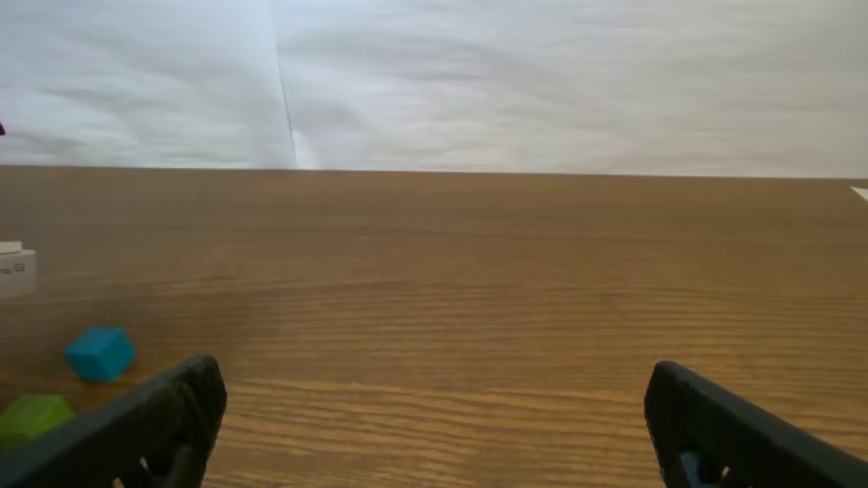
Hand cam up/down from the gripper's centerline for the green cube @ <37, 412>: down
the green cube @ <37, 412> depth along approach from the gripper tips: 0.108 meters
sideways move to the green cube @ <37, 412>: left 0.239 meters
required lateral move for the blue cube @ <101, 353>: left
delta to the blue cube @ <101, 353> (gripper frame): left 0.237 meters / down 0.139 meters / forward 0.162 meters
